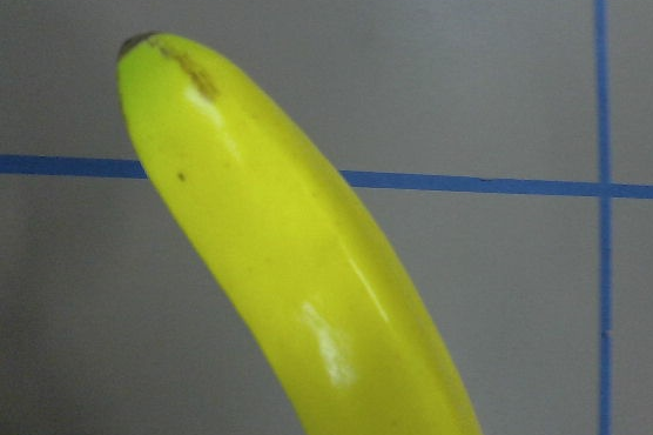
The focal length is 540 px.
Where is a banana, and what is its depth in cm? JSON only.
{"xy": [324, 295], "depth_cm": 11.3}
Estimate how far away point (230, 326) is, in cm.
32.3
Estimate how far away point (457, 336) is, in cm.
36.4
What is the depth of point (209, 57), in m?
0.129
